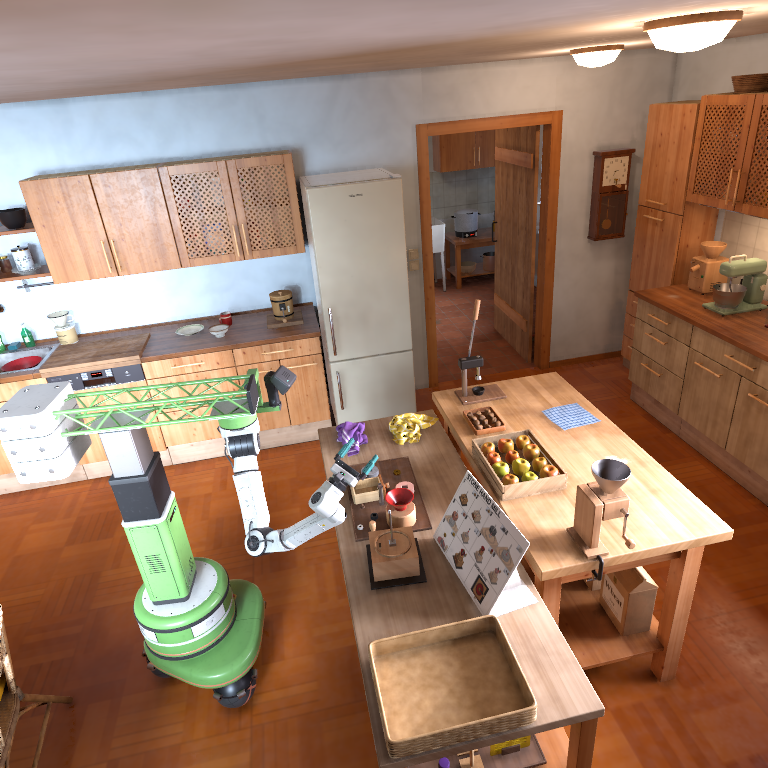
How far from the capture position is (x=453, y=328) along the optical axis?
6.198m

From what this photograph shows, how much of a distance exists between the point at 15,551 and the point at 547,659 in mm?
3310

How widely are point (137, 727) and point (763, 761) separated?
8.125ft

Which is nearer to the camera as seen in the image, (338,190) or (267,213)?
(338,190)

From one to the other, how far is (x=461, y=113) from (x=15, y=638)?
421.8 cm

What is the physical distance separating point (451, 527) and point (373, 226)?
2202 mm

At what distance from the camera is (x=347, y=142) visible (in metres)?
4.025

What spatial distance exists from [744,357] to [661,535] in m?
1.793

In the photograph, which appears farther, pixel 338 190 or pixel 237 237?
pixel 237 237

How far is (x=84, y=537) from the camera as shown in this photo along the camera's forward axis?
357.4 cm

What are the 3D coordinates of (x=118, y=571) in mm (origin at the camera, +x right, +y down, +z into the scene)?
(-1526, 1078, 3280)

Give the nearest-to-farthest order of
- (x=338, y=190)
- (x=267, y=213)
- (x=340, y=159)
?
(x=338, y=190) → (x=267, y=213) → (x=340, y=159)

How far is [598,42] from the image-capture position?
286.9 cm

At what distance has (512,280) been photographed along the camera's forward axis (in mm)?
5346

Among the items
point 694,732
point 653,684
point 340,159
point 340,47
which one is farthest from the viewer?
point 340,159

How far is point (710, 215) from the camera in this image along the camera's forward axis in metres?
4.054

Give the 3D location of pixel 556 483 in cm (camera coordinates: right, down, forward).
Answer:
(67.8, 39.1, 224.4)

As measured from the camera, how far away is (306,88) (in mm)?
3832

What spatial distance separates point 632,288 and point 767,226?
1143mm

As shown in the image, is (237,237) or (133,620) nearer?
(133,620)

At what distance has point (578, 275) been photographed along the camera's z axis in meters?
4.823

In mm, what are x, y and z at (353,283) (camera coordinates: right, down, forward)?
(-202, -664, 3771)

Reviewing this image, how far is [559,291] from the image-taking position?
191.07 inches
